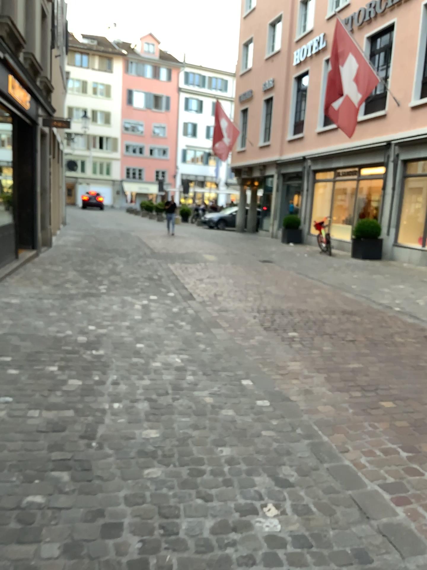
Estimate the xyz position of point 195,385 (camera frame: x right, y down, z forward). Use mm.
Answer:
(-127, 799, 3594)

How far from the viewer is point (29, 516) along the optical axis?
1975mm

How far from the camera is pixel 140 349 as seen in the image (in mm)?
4332

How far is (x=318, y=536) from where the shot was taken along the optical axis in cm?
200

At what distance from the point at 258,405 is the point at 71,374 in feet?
4.68

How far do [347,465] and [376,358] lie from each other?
6.64 ft

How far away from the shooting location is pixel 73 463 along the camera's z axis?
94.6 inches

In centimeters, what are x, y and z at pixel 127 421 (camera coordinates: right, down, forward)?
(-52, 86, 292)

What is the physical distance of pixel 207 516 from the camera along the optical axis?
2.06 m

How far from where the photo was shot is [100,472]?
2.34 m

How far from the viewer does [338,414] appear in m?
3.20

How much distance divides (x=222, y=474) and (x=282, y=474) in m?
0.31

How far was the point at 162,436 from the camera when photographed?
2748 mm

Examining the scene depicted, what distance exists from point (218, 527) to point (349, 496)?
0.70 meters

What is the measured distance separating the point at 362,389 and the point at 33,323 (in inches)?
128

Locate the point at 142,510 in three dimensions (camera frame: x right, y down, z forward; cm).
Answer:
(-30, 100, 207)

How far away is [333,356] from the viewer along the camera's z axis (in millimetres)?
4457
